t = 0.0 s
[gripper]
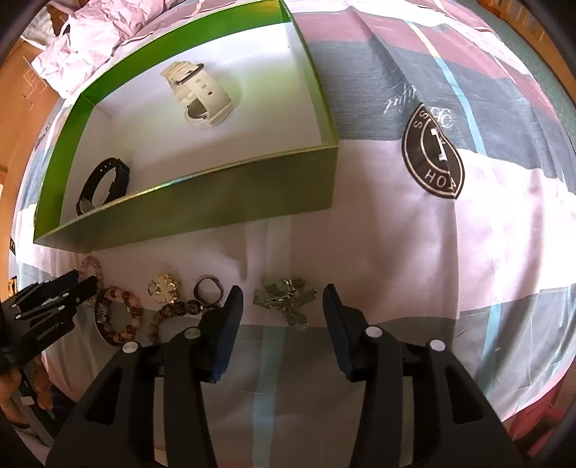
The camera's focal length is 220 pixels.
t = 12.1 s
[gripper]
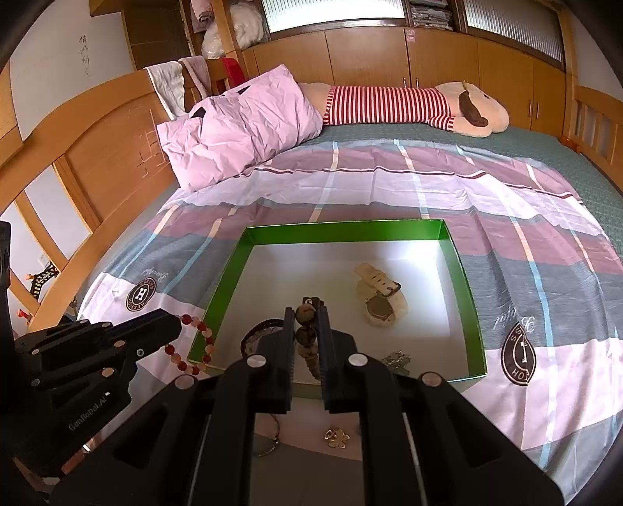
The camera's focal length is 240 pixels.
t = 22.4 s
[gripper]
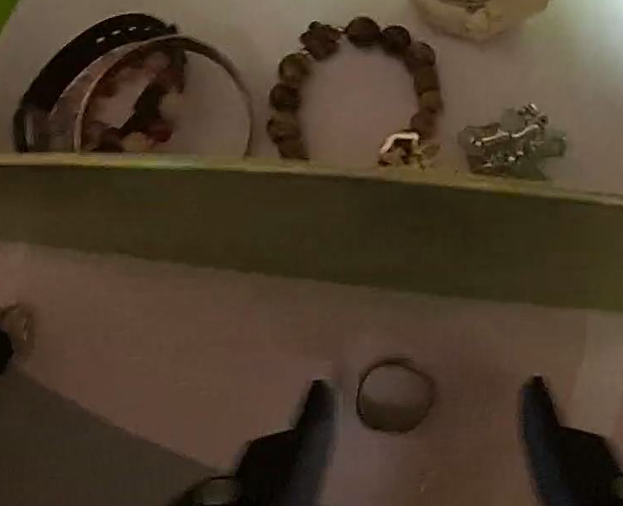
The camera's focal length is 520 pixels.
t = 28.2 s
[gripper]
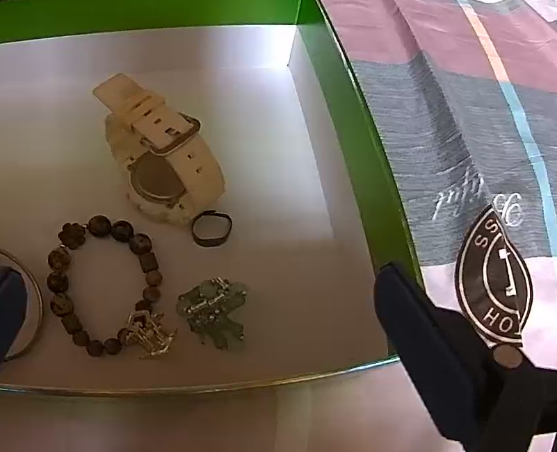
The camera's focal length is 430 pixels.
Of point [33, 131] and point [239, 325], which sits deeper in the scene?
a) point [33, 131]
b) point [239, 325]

a

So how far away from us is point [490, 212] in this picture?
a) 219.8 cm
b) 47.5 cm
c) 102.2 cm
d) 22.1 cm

d

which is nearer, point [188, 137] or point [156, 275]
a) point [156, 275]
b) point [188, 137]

b

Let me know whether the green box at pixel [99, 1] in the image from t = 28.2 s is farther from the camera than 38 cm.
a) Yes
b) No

b

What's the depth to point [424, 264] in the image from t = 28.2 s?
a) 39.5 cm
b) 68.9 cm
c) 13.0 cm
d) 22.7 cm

d

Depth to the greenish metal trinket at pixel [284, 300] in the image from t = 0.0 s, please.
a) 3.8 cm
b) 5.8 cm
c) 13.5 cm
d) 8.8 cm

c

